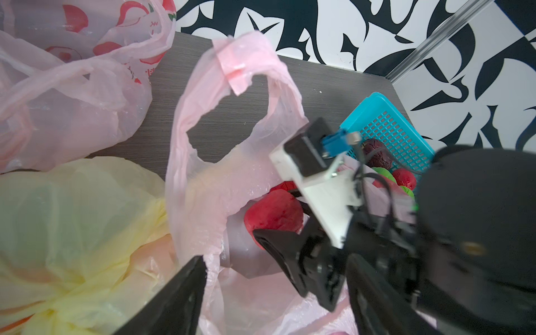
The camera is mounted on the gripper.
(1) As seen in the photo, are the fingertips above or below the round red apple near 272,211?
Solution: below
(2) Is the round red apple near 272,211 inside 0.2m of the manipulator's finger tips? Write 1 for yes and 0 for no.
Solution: 1
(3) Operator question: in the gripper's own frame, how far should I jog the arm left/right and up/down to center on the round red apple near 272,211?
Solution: right: 0.002m and down: 0.059m
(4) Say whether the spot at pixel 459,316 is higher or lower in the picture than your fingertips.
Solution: lower
